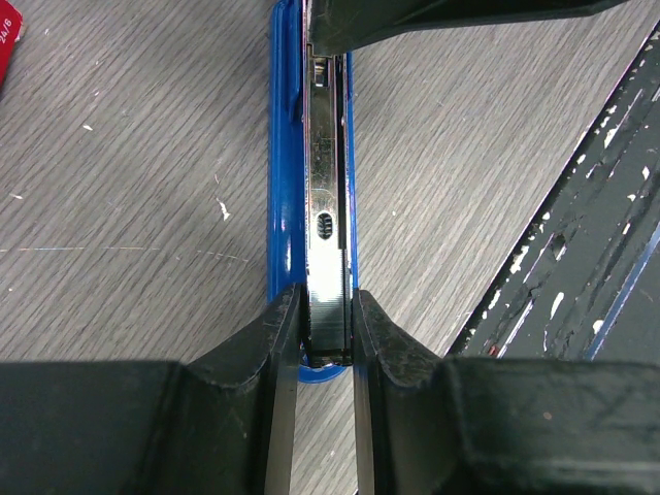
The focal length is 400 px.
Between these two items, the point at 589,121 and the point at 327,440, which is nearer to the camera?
the point at 327,440

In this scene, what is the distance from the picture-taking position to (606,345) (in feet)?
0.66

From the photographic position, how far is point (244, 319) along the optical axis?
0.16m

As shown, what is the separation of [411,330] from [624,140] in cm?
15.3

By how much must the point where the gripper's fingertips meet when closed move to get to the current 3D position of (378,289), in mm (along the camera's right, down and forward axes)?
(23, 0, 25)

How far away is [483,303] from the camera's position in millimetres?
187

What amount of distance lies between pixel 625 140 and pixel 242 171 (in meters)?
0.20

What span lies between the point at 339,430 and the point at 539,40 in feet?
0.68

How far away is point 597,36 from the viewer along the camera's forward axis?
0.677 ft

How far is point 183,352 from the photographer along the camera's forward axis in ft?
0.51

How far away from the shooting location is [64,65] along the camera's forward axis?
0.15 metres

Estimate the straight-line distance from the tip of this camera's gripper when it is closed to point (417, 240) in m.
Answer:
0.05

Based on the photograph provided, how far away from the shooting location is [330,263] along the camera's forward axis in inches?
5.46

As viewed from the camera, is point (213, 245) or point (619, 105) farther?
point (619, 105)

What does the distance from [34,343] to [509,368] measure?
6.46 inches

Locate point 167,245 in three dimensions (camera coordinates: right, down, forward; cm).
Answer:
(-6.2, -0.1, 15.5)

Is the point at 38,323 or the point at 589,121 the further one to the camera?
the point at 589,121

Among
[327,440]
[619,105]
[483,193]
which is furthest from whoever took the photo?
[619,105]

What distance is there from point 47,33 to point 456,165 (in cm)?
17.0

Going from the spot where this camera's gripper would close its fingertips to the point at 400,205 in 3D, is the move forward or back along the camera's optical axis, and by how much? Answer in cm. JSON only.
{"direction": "forward", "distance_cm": 2.8}

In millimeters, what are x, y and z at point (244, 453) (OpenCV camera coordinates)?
(-12, 28, 55)

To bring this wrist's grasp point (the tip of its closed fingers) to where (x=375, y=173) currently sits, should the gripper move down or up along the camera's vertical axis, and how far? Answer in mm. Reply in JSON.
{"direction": "up", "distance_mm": 50}

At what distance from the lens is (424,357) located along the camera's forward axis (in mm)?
82

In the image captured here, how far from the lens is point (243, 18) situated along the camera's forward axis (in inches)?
6.44

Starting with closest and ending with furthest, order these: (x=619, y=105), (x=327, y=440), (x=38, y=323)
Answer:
(x=38, y=323) → (x=327, y=440) → (x=619, y=105)

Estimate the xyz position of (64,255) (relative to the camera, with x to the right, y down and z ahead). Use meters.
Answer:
(-0.097, 0.002, 0.146)
